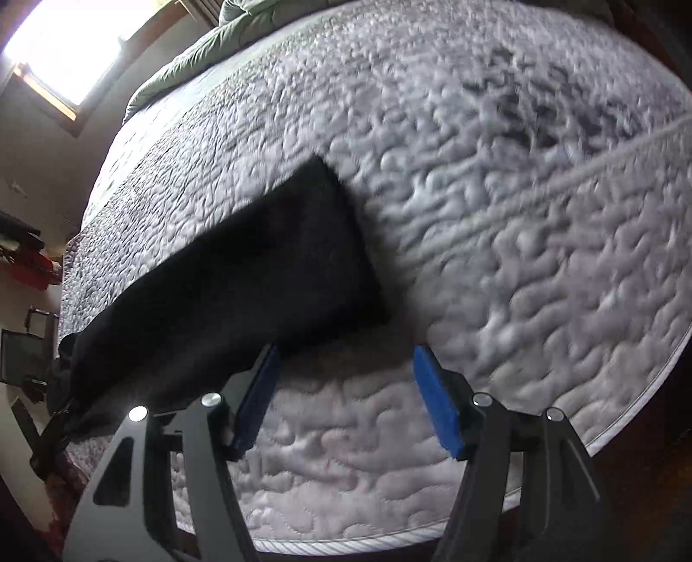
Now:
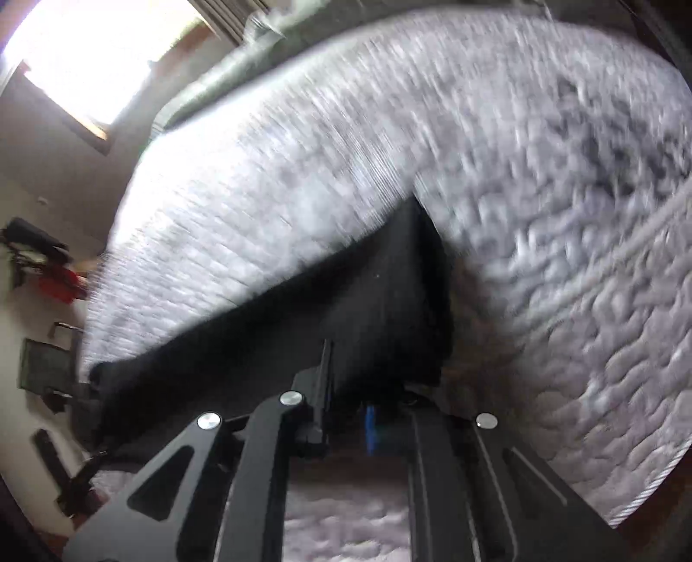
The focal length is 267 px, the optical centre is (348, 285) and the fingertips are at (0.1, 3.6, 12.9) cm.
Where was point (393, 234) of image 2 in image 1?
[306, 188]
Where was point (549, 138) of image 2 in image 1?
[463, 96]
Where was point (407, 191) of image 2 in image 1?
[321, 152]
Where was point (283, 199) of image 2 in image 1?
[226, 166]
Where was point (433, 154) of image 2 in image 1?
[349, 120]
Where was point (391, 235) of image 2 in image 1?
[303, 190]
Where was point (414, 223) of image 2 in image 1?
[326, 181]
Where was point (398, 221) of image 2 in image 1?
[309, 177]
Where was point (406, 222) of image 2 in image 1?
[319, 180]
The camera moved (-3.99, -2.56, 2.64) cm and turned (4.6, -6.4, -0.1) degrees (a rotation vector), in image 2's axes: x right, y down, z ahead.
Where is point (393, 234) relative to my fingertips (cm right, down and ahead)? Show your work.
Match in image 1: (306, 188)
Lens distortion: too large to triangulate
Depth ≈ 16.2 cm
Right of the camera = (x − centre x) × depth / focal length = (393 − 348) × 16.2 / 267 = 2.7 cm
Down from the camera = (y − centre y) × depth / focal length = (234 − 285) × 16.2 / 267 = -3.1 cm
Offset = (right, down, depth) − fingertips = (2.7, -3.1, 16.2) − (0.1, 3.6, 12.9) = (2.6, -6.7, 3.3) cm
Is that point where the fingertips would close? no
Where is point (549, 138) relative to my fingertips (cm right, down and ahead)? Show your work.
Match in image 1: (463, 96)
Lens distortion: too large to triangulate
Depth ≈ 13.6 cm
Right of the camera ≈ 15.5 cm
Down from the camera ≈ -11.2 cm
Offset = (right, down, depth) − fingertips = (15.5, -11.2, 13.6) − (0.1, 3.6, 12.9) = (15.4, -14.8, 0.7) cm
Is that point where the fingertips would close? no
